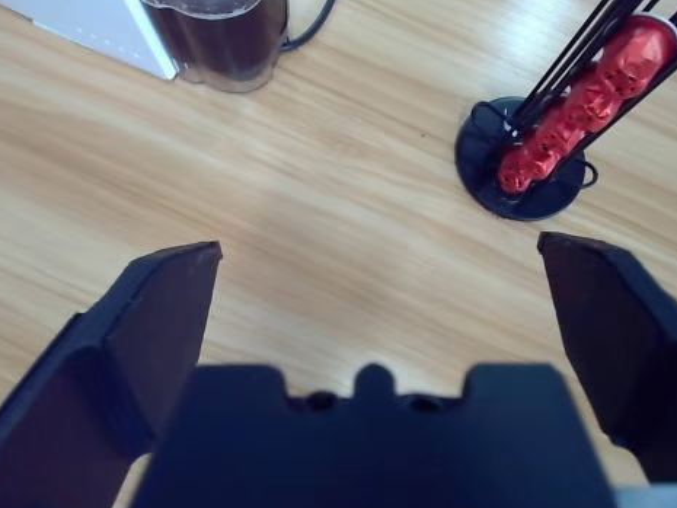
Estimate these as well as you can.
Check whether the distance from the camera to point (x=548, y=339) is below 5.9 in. no
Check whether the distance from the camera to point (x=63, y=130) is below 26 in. yes
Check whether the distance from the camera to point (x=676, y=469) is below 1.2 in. no
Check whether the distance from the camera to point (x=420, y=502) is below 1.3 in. no
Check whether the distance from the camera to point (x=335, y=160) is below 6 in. no
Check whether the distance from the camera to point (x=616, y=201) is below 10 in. no
